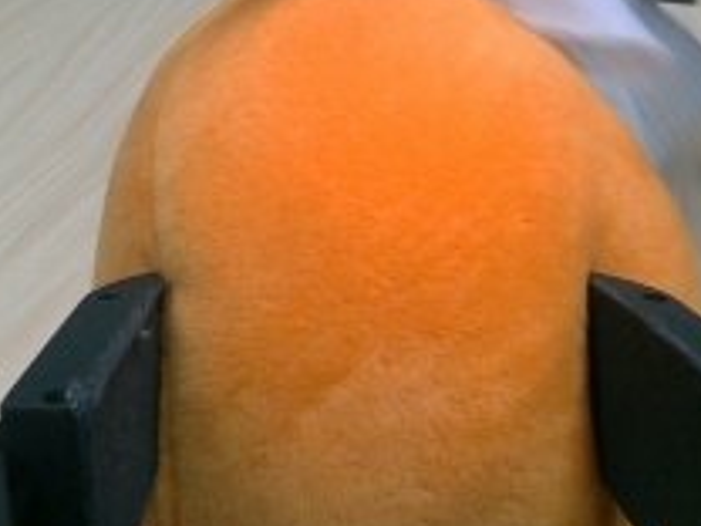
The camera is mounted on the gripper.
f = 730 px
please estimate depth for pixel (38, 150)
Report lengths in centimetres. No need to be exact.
29 cm
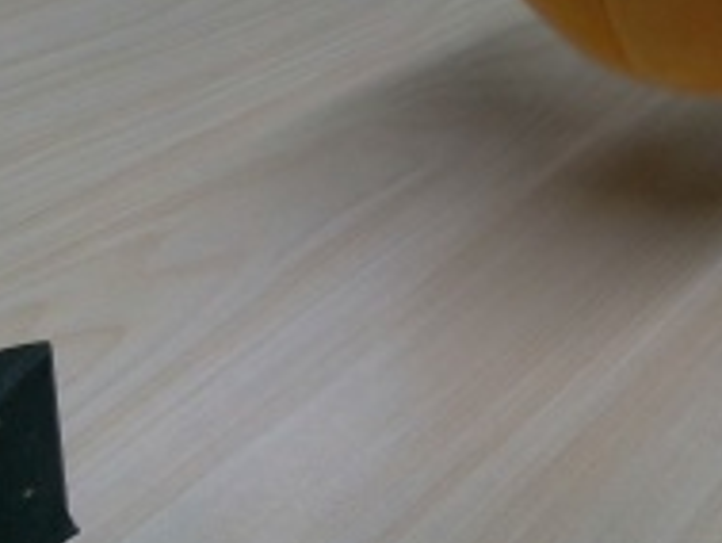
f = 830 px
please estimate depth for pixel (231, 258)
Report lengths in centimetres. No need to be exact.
23 cm
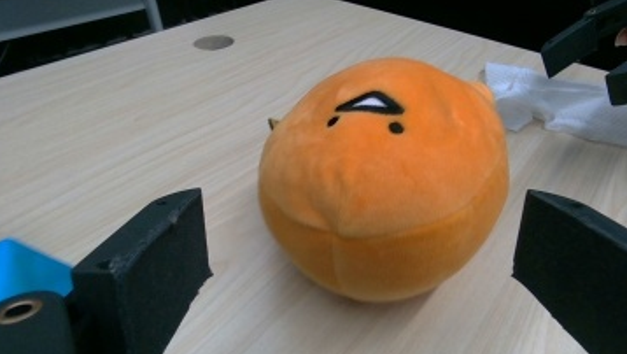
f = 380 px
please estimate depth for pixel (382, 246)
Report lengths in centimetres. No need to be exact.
14 cm
